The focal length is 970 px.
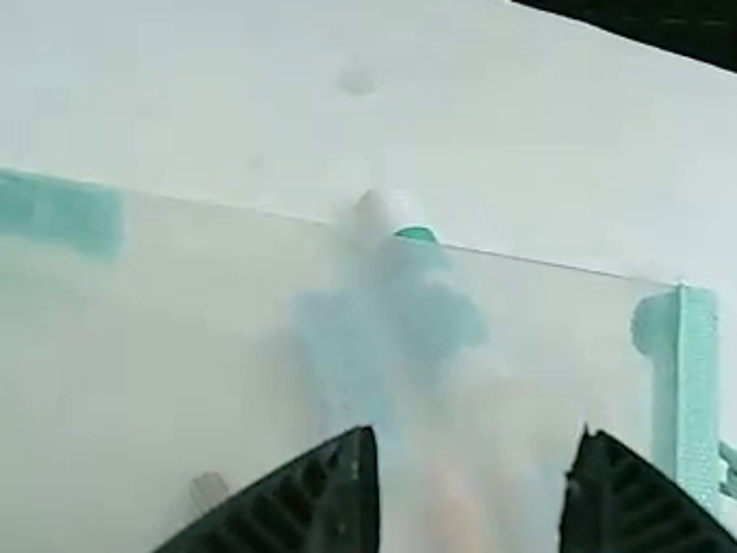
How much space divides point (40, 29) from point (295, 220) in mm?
136

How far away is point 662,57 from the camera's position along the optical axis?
440 mm

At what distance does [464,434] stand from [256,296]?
3.00 inches

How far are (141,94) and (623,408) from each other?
0.203 meters

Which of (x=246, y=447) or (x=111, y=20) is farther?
(x=111, y=20)

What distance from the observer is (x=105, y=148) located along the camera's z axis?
33.4cm

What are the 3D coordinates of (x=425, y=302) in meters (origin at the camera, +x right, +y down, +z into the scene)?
(0.018, 0.008, 0.300)

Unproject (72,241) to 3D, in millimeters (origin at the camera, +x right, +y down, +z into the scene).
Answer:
(-88, -10, 299)

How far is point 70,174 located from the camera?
1.054ft

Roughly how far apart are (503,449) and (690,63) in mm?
252

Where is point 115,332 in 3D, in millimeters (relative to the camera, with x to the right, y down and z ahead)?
(-70, 16, 276)

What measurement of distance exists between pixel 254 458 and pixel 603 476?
0.148m

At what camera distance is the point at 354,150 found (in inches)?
13.99

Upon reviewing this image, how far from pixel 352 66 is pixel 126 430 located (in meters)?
0.196

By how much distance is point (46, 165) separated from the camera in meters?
0.323

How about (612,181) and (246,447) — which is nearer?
(246,447)

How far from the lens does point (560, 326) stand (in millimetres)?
304

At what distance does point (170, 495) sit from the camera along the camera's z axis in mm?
242

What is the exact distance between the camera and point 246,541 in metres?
0.109

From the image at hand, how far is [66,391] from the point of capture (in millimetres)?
259
